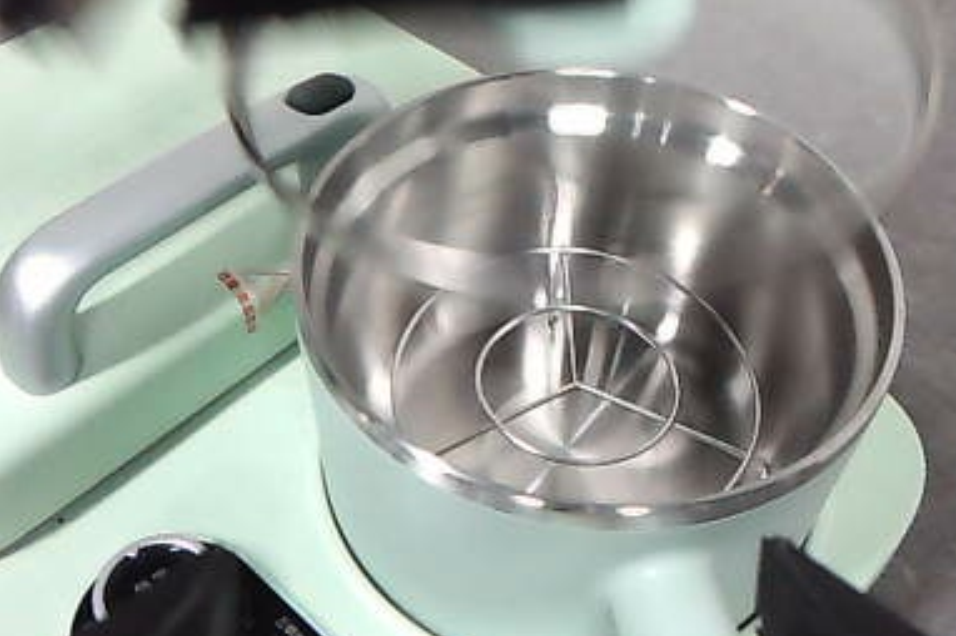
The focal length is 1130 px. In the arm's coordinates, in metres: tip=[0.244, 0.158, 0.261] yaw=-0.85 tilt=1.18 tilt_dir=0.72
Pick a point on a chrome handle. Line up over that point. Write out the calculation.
Chrome handle: pixel (128, 211)
Spot straight below the gripper: below the picture
Offset right in the picture ≈ -0.101 m
Offset up in the picture ≈ 0.176 m
Picture right, in the arm's axes = (cos(yaw), sin(yaw)) = (cos(-0.85), sin(-0.85)) = (0.660, -0.751)
Picture up, in the arm's axes = (-sin(yaw), cos(yaw)) = (0.751, 0.660)
Move = offset right × picture right + offset up × picture up = -0.101 × (0.660, -0.751) + 0.176 × (0.751, 0.660) = (0.066, 0.192) m
Goal = tip + move = (0.244, 0.158) + (0.066, 0.192) = (0.310, 0.350) m
Length of the move = √(0.066² + 0.192²) = 0.203 m
Lined up before moving (within 0.02 m)? 0.203 ≥ 0.02, so no
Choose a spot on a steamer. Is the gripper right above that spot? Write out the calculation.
Steamer: pixel (599, 341)
Spot straight below the gripper: below the picture
Offset right in the picture ≈ 0.033 m
Offset up in the picture ≈ 0.172 m
Picture right, in the arm's axes = (cos(yaw), sin(yaw)) = (cos(-0.85), sin(-0.85)) = (0.660, -0.751)
Picture up, in the arm's axes = (-sin(yaw), cos(yaw)) = (0.751, 0.660)
Move = offset right × picture right + offset up × picture up = 0.033 × (0.660, -0.751) + 0.172 × (0.751, 0.660) = (0.151, 0.089) m
Goal = tip + move = (0.244, 0.158) + (0.151, 0.089) = (0.395, 0.247) m
Length of the move = √(0.151² + 0.089²) = 0.175 m
Lined up (within 0.02 m)? 0.175 ≥ 0.02, so no
